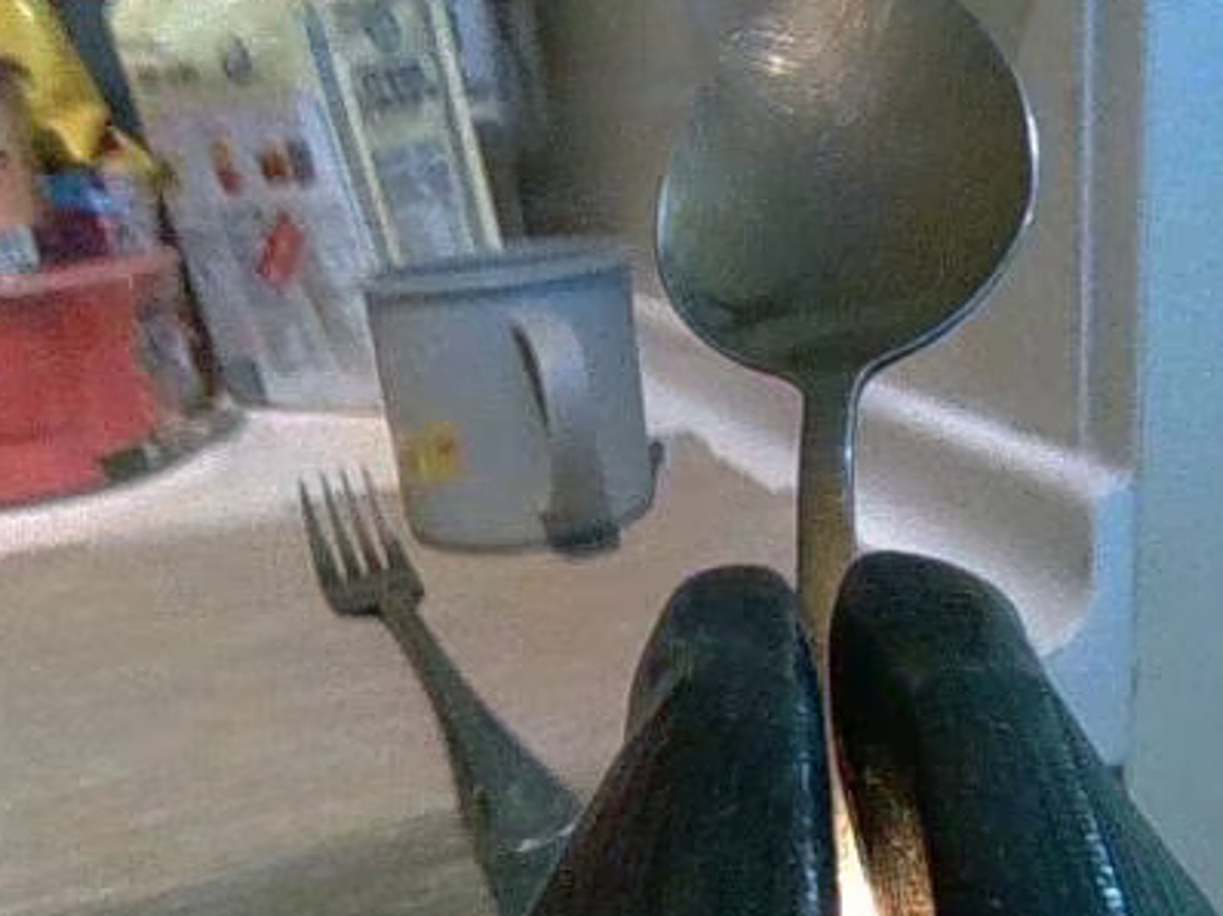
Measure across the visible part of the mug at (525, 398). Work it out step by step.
Physical size ≈ 7.2 cm
Endpoints: (390, 415), (640, 384)
Size in the image = √((640 - 390)² + (415 - 384)²) = 252 px
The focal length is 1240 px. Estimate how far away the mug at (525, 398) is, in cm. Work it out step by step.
Depth = focal length × physical size / size in the image = 1240 × 7.2 / 252 = 35.4 cm
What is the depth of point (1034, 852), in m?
0.063
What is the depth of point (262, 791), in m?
0.241
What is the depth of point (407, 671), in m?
0.286
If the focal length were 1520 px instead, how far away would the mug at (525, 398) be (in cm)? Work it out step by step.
Depth = focal length × physical size / size in the image = 1520 × 7.2 / 252 = 43.4 cm
